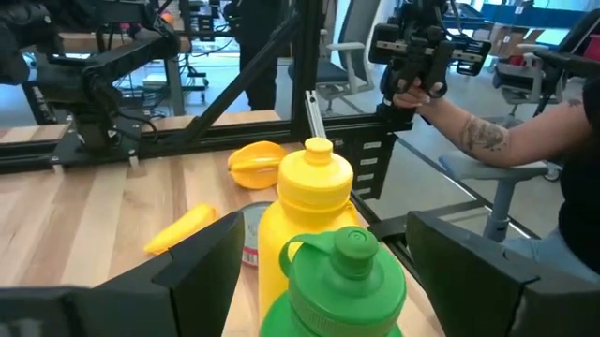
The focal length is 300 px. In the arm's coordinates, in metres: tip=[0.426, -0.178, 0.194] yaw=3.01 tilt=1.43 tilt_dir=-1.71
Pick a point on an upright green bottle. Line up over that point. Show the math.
Upright green bottle: at (335, 290)
Going straight down, the gripper lands at: (323, 278)
Gap right in the picture ~ 0.004 m
Gap up in the picture ~ -0.003 m
Picture right, in the arm's axes = (cos(yaw), sin(yaw)) = (cos(3.01), sin(3.01)) = (-0.991, 0.131)
Picture up, in the arm's axes = (-sin(yaw), cos(yaw)) = (-0.131, -0.991)
Move = gap right * picture right + gap up * picture up = 0.004 * (-0.991, 0.131) + (-0.003) * (-0.131, -0.991) = (-0.004, 0.003) m
Goal = tip + move = (0.426, -0.178) + (-0.004, 0.003) = (0.422, -0.175) m
Distance to move = sqrt((-0.004)**2 + 0.003**2) = 0.005 m
Lined up already (within 0.02 m)? 0.005 < 0.02, so yes
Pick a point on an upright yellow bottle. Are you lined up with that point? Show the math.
Upright yellow bottle: at (305, 202)
Going straight down, the gripper lands at: (323, 278)
Gap right in the picture ~ -0.008 m
Gap up in the picture ~ 0.065 m
Picture right, in the arm's axes = (cos(yaw), sin(yaw)) = (cos(3.01), sin(3.01)) = (-0.991, 0.131)
Picture up, in the arm's axes = (-sin(yaw), cos(yaw)) = (-0.131, -0.991)
Move = gap right * picture right + gap up * picture up = -0.008 * (-0.991, 0.131) + 0.065 * (-0.131, -0.991) = (-0.001, -0.065) m
Goal = tip + move = (0.426, -0.178) + (-0.001, -0.065) = (0.425, -0.243) m
Distance to move = sqrt((-0.001)**2 + (-0.065)**2) = 0.065 m
Lined up (within 0.02 m)? 0.065 >= 0.02, so no
